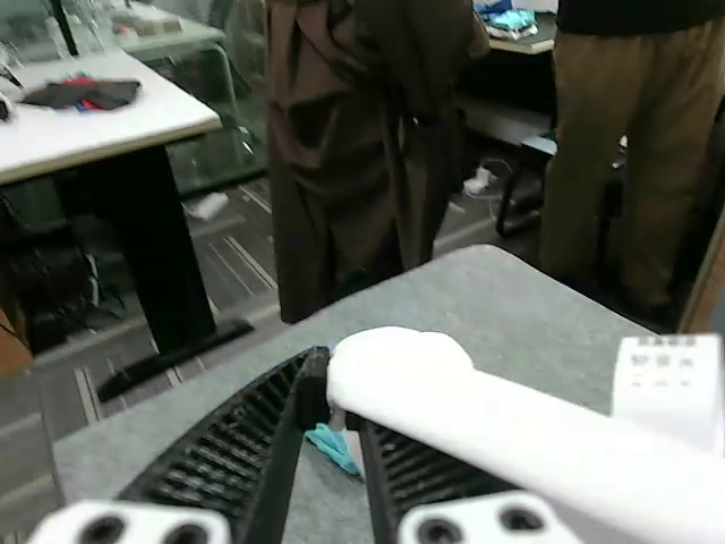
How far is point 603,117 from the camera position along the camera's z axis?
119.9 cm

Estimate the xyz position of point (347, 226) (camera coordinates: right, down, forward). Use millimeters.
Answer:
(-9, -87, 1110)

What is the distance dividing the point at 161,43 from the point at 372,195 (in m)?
1.393

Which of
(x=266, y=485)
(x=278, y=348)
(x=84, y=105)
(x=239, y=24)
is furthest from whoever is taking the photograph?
(x=239, y=24)

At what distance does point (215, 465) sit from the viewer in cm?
8.8

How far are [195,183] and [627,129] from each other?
5.762ft

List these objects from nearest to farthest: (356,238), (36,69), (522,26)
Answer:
(356,238), (36,69), (522,26)

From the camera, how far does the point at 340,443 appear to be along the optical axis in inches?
17.66

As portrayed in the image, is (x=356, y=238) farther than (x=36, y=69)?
No

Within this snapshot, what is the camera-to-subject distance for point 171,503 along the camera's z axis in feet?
0.259

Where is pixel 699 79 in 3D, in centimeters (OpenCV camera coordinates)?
(77.2, -41.3, 114.3)

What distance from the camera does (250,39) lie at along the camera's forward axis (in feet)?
8.645

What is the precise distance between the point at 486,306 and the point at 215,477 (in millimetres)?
570

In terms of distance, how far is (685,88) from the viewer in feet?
3.788

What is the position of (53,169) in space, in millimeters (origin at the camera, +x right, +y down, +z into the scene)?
(-611, -199, 1063)

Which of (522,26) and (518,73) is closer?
(522,26)

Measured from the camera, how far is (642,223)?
1.401 m

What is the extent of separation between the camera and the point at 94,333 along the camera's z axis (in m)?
1.675

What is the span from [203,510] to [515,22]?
2084 millimetres

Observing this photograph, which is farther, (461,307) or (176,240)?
(176,240)

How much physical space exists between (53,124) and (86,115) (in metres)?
0.076

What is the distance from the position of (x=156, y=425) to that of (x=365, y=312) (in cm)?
26.0

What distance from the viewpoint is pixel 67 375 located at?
153.7 centimetres
